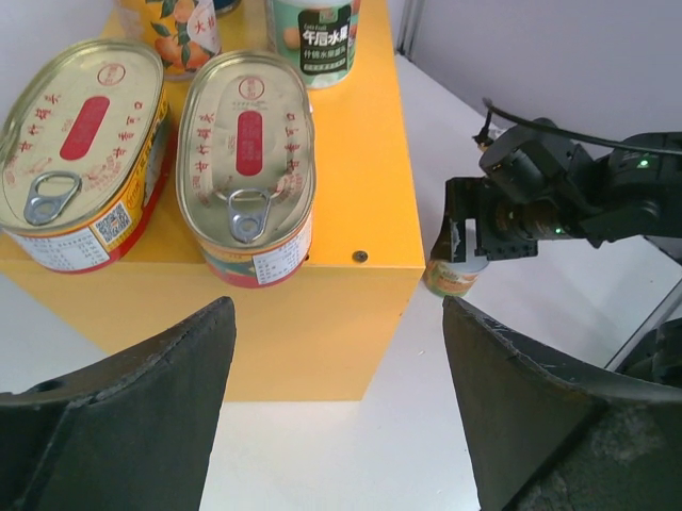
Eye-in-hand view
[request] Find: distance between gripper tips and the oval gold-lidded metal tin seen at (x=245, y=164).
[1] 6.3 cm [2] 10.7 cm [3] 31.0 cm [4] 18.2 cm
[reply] [2] 10.7 cm
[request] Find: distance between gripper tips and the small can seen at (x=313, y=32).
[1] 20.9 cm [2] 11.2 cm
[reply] [1] 20.9 cm
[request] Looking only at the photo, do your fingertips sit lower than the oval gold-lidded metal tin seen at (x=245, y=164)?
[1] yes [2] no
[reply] [1] yes
